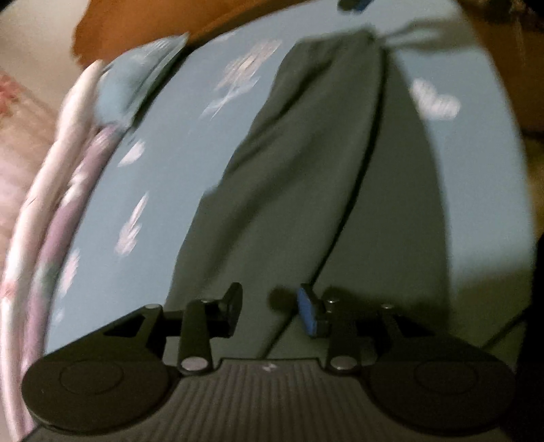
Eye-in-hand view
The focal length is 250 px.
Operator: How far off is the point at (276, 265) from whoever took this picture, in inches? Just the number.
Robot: 7.6
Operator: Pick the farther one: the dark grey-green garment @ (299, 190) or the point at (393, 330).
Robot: dark grey-green garment @ (299, 190)
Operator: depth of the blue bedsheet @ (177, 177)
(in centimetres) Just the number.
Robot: 36.5
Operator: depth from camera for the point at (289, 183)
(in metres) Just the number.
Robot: 0.219
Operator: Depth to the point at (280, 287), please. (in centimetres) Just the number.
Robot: 18.3
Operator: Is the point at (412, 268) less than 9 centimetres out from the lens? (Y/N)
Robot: N
